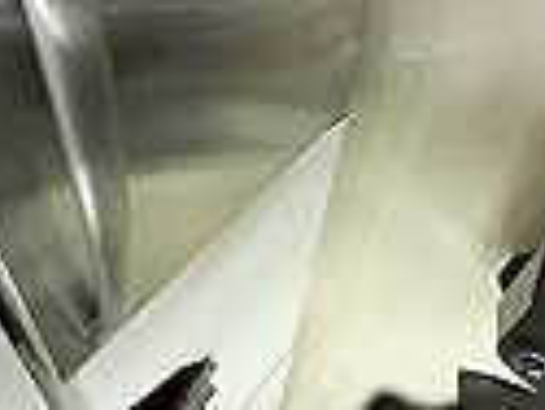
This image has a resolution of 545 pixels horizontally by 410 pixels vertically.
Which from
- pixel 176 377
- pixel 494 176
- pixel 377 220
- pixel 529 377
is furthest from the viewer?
pixel 377 220

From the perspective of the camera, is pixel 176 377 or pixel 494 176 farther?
pixel 494 176

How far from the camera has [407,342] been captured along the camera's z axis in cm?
117.8

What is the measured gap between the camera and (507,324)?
0.667 meters

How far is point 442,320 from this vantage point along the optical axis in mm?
1050

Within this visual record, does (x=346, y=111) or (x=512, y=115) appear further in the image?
(x=346, y=111)

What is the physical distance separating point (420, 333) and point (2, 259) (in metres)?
1.110

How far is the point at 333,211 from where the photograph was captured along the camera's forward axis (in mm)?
1092

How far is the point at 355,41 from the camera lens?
2.638 feet

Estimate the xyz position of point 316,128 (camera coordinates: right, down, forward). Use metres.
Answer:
(0.092, -0.161, 0.830)

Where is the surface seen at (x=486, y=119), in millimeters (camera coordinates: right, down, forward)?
(409, -163, 752)

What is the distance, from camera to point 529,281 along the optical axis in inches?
25.29

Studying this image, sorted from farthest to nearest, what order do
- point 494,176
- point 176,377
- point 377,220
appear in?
point 377,220, point 494,176, point 176,377

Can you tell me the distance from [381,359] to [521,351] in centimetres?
69.9

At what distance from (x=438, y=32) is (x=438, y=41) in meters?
0.015

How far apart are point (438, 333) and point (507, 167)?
532mm

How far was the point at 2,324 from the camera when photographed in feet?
1.005

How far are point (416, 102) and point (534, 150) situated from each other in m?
0.234

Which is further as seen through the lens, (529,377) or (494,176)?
(494,176)

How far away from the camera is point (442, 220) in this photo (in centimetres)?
90.3

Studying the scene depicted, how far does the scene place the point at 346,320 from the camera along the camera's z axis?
130.2 cm

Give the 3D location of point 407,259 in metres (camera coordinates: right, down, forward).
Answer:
(0.349, 0.141, 1.018)

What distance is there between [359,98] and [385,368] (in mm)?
913
